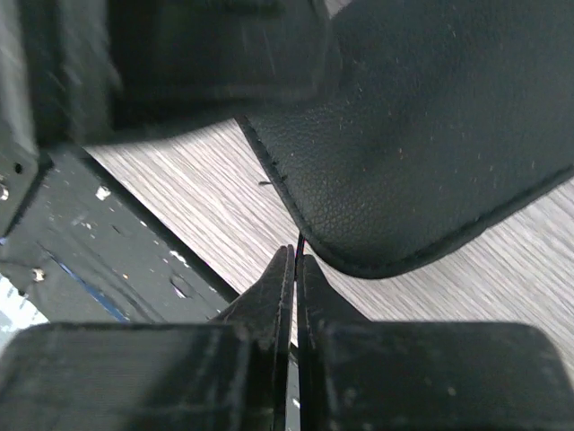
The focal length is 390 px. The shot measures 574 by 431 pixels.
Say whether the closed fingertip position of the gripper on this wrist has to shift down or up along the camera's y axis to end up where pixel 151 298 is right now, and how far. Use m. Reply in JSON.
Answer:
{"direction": "down", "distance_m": 0.030}

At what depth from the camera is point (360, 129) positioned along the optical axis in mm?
155

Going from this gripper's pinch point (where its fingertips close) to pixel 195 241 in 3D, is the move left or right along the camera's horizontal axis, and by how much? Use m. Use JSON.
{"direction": "left", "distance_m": 0.052}

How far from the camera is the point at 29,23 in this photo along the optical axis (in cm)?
4.6

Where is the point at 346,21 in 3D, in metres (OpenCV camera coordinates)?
(0.023, -0.073, 0.146)

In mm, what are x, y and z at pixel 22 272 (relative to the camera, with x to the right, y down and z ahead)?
(-163, 35, 246)

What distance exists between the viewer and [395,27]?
14.2 cm

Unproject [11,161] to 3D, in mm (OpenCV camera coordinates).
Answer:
(-155, -30, 223)

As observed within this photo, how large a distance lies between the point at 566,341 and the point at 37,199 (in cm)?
28.5

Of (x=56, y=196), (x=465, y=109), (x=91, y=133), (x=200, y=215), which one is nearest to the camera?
(x=91, y=133)

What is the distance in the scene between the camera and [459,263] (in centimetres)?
17.0

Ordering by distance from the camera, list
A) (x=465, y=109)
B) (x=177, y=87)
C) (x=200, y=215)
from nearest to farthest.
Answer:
(x=177, y=87) < (x=465, y=109) < (x=200, y=215)

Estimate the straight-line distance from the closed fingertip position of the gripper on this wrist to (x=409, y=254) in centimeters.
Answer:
4.9

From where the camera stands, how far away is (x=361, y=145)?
15.6cm

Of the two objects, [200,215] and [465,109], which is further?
[200,215]

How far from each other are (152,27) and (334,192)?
10.8 centimetres

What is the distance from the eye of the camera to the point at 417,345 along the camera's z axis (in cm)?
3.3

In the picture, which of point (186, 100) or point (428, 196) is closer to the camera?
point (186, 100)

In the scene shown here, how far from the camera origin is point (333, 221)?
0.17m

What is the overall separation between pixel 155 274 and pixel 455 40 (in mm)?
185

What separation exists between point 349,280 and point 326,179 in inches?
2.14

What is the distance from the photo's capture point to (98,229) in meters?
0.23

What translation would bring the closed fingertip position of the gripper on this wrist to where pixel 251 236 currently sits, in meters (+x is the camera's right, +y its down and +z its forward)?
(-0.022, -0.007, 0.049)

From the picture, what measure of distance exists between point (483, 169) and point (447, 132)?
0.065 feet

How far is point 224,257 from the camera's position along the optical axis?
0.676 ft

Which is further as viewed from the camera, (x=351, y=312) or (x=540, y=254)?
(x=540, y=254)

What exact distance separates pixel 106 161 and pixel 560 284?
230mm
